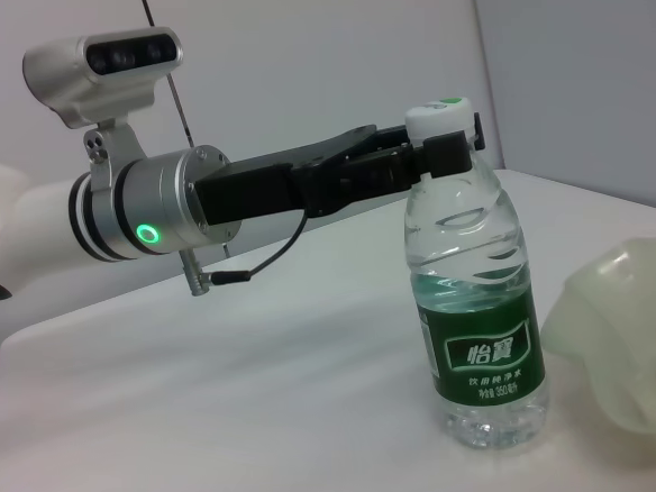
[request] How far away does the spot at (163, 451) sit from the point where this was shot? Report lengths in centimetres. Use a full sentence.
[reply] Along the camera's viewing axis, the spot at (163, 451) is 42.4 cm out.
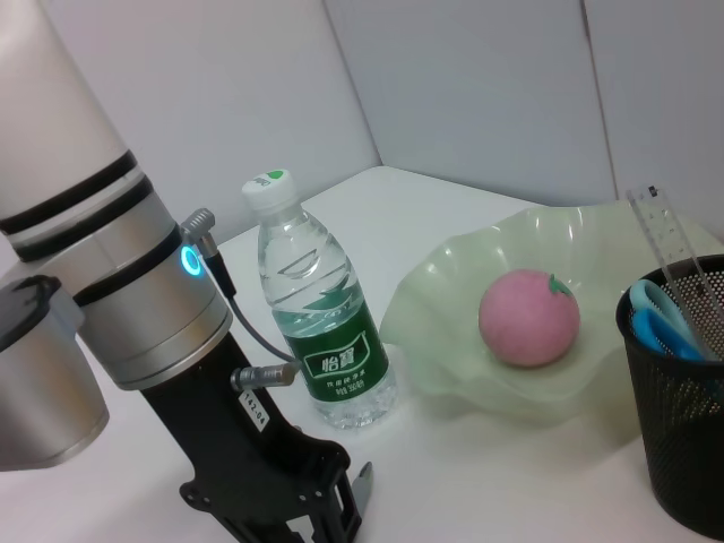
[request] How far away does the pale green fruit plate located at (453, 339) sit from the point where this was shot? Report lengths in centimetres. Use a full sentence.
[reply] Along the camera's viewing axis, the pale green fruit plate located at (453, 339) is 48.5 cm out.
